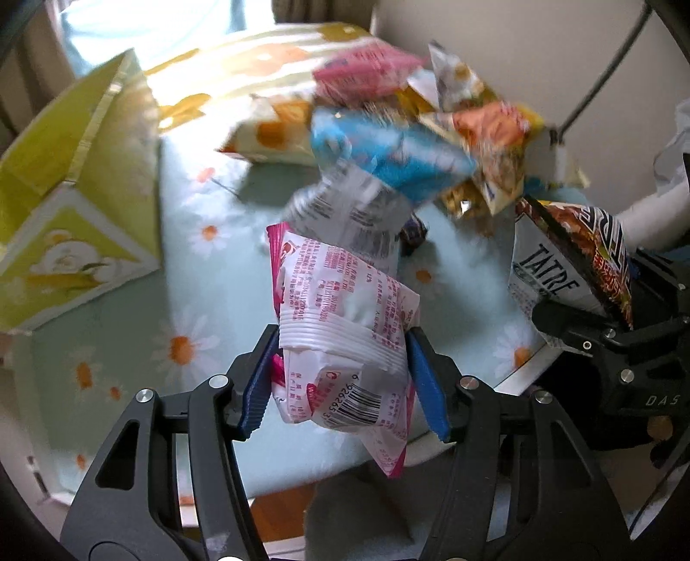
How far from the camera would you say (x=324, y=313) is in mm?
91

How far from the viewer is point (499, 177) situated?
6.12 inches

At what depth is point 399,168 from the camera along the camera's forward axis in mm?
139

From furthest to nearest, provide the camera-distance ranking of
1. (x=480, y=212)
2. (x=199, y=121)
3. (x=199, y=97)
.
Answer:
1. (x=199, y=97)
2. (x=199, y=121)
3. (x=480, y=212)

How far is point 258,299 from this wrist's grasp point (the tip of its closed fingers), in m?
0.089

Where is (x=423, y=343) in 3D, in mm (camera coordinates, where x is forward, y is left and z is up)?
(100, -32, -32)

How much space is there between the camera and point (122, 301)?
0.176 metres

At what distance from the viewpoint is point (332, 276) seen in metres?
0.098

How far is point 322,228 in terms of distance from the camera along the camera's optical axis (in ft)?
0.487

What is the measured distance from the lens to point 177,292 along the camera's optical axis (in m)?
0.187

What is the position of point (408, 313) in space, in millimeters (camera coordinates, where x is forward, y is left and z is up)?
(113, -28, -22)

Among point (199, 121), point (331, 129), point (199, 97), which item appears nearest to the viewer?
point (331, 129)

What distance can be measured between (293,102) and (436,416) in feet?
0.844

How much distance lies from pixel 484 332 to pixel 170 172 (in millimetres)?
344

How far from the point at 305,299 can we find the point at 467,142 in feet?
0.533

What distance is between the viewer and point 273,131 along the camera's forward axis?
19.6 cm

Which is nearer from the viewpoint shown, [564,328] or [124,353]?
[564,328]

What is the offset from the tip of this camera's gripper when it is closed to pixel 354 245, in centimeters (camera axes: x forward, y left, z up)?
(1.7, -0.6, 4.5)

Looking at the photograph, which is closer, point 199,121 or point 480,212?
point 480,212

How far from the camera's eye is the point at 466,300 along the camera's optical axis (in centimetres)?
20.0

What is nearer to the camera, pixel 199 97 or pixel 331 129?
pixel 331 129

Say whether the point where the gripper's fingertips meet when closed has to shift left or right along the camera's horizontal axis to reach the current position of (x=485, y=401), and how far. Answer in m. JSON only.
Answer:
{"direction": "right", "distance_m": 0.043}

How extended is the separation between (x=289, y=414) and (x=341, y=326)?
0.132 ft

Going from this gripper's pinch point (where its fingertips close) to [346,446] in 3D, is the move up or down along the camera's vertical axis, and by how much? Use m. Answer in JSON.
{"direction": "down", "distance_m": 0.087}

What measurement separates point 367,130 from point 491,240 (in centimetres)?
16.4

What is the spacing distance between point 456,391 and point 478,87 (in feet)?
0.818

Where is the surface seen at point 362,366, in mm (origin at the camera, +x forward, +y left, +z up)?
(86, -6, -35)
